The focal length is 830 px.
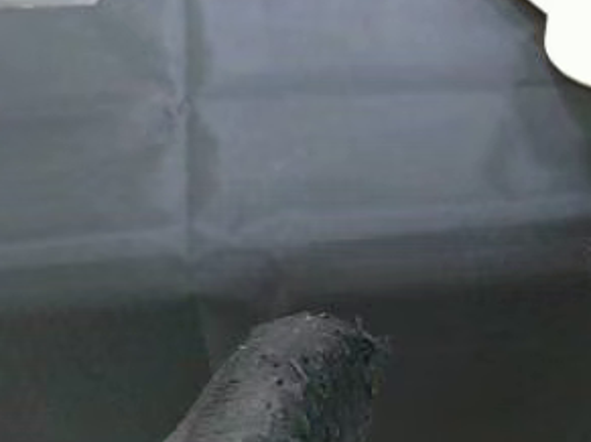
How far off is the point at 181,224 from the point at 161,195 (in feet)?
0.04

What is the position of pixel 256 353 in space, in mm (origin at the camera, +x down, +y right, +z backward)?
(13, -4, -79)

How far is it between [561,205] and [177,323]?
0.354 feet

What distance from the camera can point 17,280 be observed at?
22.2 cm

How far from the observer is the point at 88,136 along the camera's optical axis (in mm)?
256

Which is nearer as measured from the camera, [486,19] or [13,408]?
[13,408]

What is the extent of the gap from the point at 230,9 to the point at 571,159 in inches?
5.25

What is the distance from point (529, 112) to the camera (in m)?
0.25

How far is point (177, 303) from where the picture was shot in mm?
222

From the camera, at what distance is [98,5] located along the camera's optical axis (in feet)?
1.00

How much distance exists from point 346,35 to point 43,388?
147 mm

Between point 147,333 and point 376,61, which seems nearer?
point 147,333

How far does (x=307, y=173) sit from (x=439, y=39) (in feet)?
0.27

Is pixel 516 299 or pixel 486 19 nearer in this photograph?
pixel 516 299

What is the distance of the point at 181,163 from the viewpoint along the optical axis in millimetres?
243

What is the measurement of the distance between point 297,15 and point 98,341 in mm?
136

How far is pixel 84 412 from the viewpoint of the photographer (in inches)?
9.33

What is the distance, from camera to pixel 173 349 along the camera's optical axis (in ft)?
0.74

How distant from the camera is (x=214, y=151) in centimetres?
24.5

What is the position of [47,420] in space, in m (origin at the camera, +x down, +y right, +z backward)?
(0.056, -0.068, -0.239)

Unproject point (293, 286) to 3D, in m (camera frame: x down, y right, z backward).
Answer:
(0.018, -0.001, -0.219)
